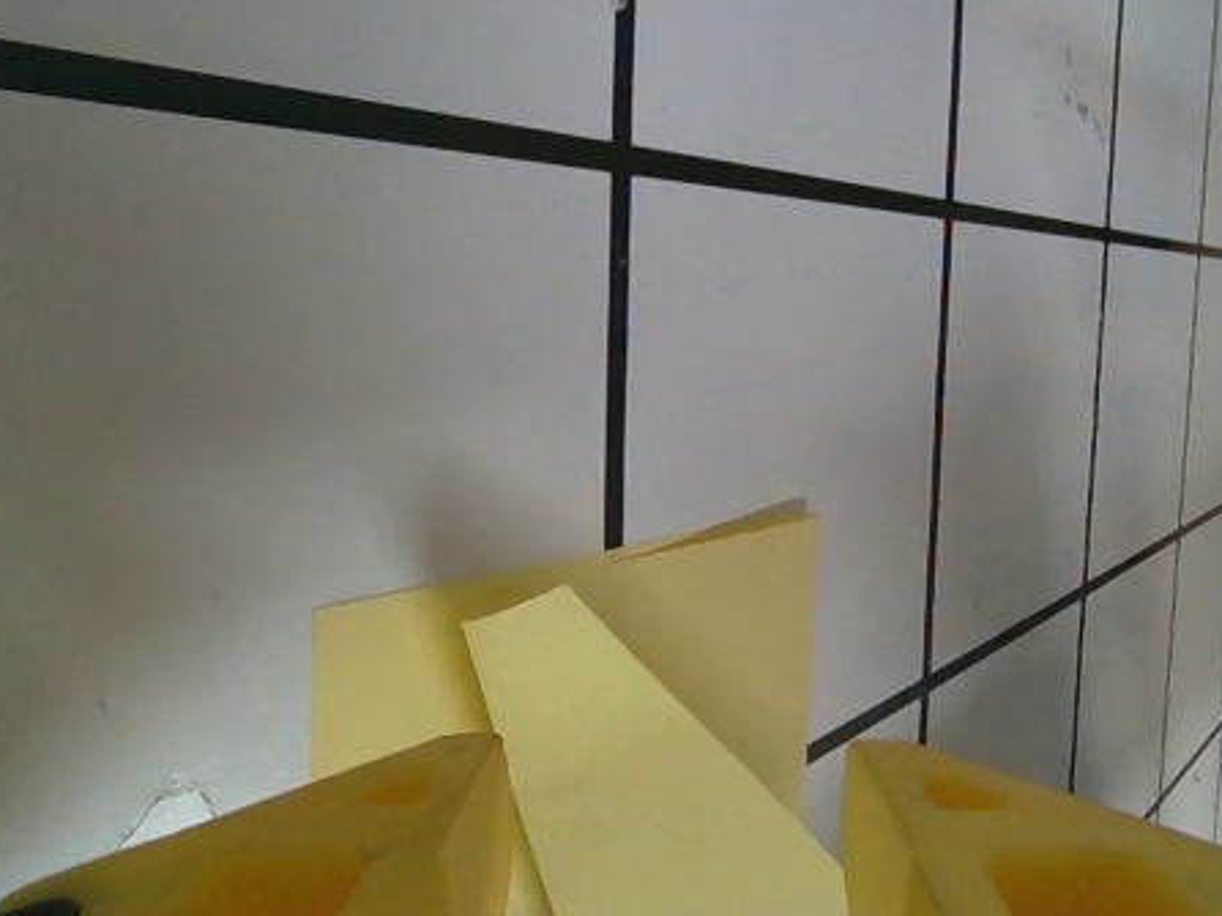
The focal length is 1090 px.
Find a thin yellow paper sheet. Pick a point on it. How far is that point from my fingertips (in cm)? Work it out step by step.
Where the fingertips would meet: at (672, 791), depth ≈ 9.4 cm
Thin yellow paper sheet: at (695, 898), depth ≈ 12.5 cm
Forward = object depth - fingertip depth = 12.5 - 9.4 = 3.1 cm
Right of the fingertips ≈ 0.3 cm
Down from the fingertips ≈ 2.4 cm
Total distance = √(forward² + right² + down²) = √(3.1² + 0.3² + 2.4²) = 3.9 cm
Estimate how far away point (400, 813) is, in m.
0.076
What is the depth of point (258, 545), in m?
0.108
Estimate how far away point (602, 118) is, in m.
0.141
